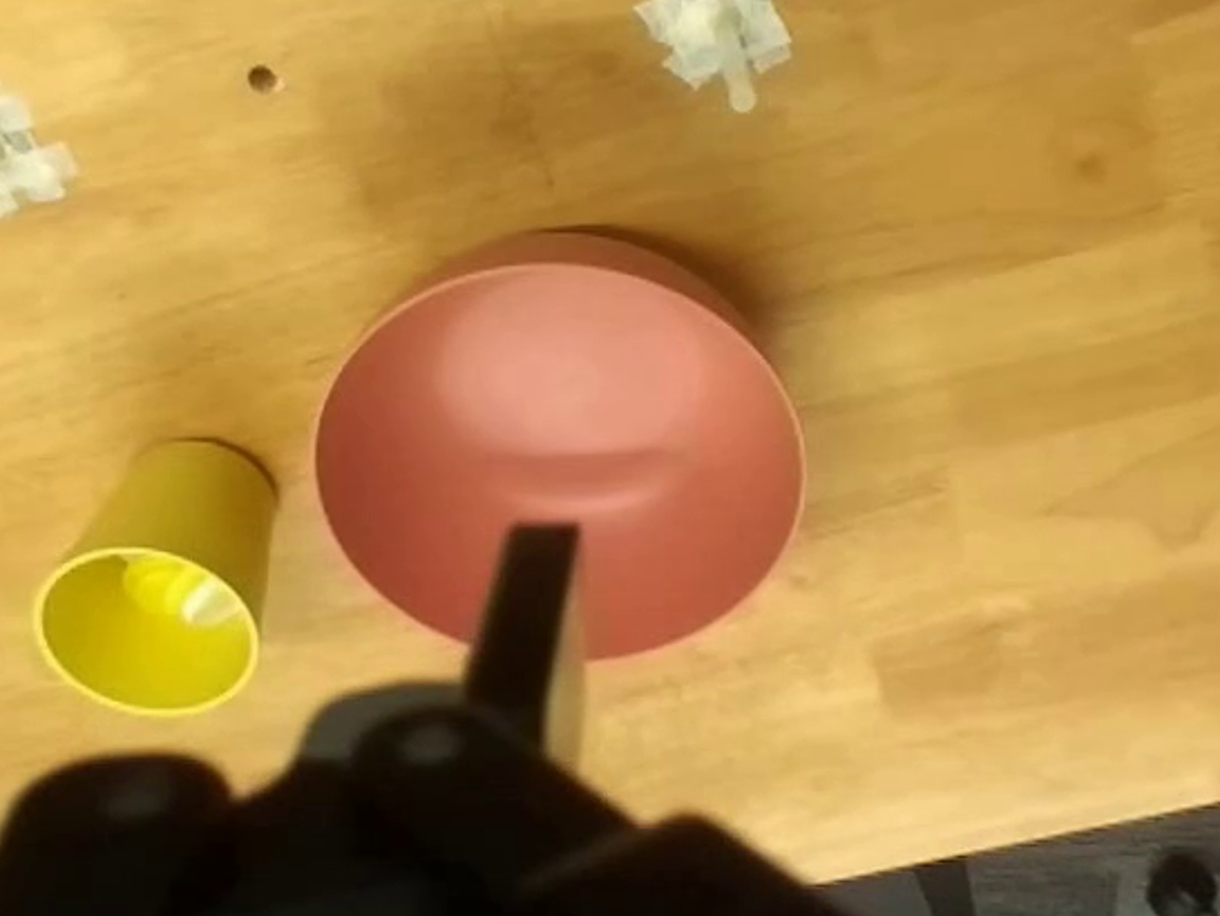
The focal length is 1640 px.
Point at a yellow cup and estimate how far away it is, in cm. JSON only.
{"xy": [148, 608], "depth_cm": 62.0}
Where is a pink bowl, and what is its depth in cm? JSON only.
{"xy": [555, 396], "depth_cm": 61.2}
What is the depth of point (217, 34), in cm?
54.3
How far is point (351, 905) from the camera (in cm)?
11.1
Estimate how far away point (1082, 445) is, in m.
0.64
